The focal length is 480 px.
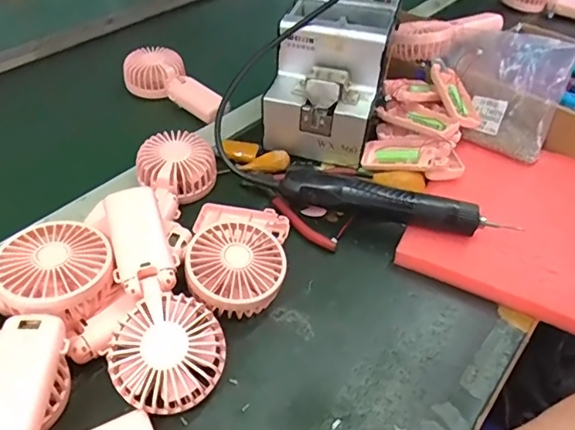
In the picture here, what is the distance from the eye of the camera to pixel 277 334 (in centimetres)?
42.5

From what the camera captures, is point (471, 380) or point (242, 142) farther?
point (242, 142)

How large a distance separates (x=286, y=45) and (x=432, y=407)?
404 millimetres

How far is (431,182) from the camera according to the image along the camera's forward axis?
0.547 meters

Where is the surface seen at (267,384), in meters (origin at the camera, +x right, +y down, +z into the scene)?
(-0.017, 0.138, 0.392)

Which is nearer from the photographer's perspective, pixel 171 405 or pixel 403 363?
pixel 171 405

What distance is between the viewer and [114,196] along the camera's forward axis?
0.412 metres

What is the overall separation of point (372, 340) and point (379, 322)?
0.89 inches

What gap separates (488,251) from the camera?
0.477m

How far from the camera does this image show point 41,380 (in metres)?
0.312

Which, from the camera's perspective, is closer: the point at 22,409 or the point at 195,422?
the point at 22,409

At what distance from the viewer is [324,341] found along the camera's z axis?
1.395 feet

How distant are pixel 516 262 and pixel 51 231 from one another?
1.405 feet

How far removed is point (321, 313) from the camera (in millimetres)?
444

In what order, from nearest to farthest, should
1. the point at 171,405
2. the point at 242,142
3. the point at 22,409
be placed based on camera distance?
the point at 22,409 < the point at 171,405 < the point at 242,142

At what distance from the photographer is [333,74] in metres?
0.537

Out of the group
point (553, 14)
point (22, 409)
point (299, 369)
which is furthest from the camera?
point (553, 14)

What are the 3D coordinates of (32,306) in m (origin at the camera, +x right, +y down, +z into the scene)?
(-0.188, 0.067, 0.350)

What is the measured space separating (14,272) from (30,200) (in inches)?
16.81

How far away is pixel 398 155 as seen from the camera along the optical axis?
0.546m

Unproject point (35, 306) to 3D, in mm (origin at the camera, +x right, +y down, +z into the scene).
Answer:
(-186, 67, 350)

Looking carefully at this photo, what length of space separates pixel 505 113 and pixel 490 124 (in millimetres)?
20

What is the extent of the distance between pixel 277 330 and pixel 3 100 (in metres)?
0.642
